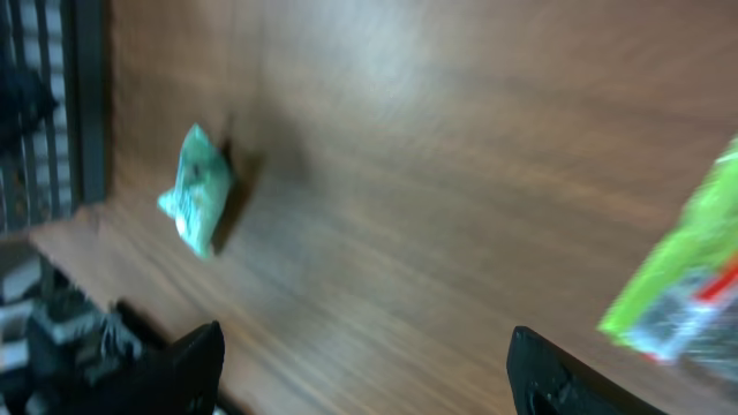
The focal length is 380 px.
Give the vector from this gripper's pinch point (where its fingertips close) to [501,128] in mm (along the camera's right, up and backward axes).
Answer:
(82, 82, -129)

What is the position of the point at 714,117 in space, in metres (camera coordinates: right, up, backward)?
(0.161, 0.041, -0.171)

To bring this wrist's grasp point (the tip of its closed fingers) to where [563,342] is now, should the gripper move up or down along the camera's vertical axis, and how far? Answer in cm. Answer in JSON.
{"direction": "down", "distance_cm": 4.8}

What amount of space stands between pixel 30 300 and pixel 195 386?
2.63m

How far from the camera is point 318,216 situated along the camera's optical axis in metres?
0.32

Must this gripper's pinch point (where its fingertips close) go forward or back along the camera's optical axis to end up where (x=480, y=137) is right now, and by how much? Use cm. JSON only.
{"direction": "forward", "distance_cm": 13.7}

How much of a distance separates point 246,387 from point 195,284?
13.4cm

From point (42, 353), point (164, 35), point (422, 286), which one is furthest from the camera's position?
point (42, 353)

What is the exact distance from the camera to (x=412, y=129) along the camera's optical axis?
0.841 feet

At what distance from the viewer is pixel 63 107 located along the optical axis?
1.492ft

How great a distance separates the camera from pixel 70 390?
40.7 cm

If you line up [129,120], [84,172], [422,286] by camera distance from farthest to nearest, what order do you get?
[84,172]
[129,120]
[422,286]

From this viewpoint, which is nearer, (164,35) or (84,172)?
(164,35)

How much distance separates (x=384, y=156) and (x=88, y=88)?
1.425 feet

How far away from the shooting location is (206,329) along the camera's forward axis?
0.09 m

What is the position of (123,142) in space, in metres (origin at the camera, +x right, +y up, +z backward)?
(-0.313, 0.083, -0.481)

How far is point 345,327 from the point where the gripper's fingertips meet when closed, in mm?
239

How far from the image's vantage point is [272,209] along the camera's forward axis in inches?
13.69

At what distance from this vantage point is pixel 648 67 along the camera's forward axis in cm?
18.1

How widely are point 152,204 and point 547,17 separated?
0.46 meters

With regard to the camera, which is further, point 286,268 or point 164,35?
point 164,35

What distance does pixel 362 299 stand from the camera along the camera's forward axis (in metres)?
0.31

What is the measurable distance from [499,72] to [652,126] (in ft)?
0.27

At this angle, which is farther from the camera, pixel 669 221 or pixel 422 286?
pixel 422 286

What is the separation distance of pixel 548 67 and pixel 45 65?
52.4cm

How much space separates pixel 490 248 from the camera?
0.789ft

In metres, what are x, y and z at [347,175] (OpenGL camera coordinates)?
(-0.014, 0.024, -0.293)
